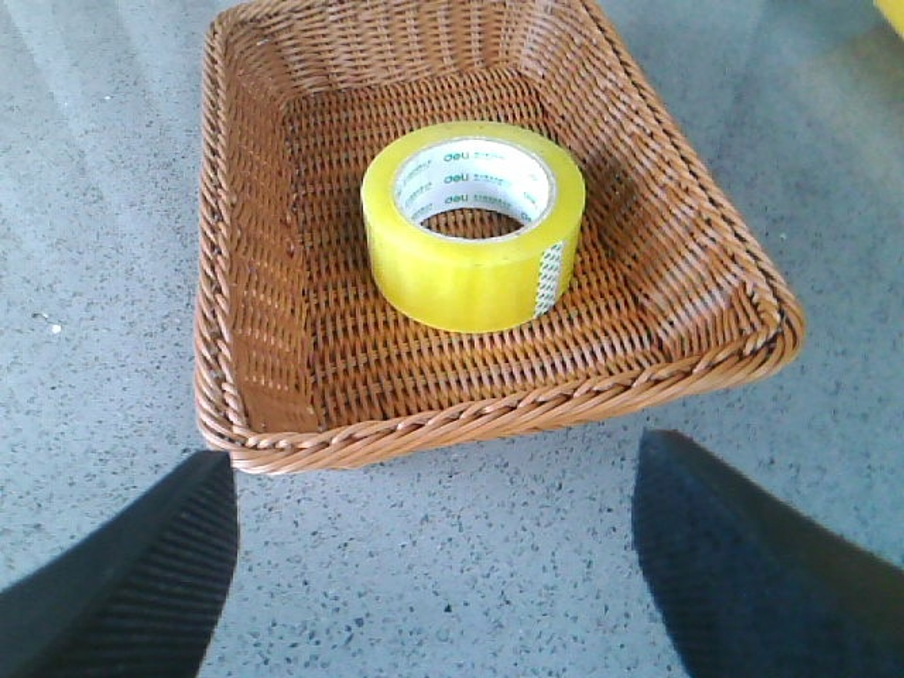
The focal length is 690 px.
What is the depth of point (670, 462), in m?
0.100
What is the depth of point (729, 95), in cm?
48.5
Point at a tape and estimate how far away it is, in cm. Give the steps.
Pixel: (449, 283)
Endpoints: (366, 226), (579, 226)
Span in the image = 579 − 366 = 213 px
Real span ≈ 10.1 cm
Distance from the camera = focal length × real span ÷ span in the image = 690 × 10.1 ÷ 213 = 32.7 cm
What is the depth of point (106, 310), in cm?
37.6
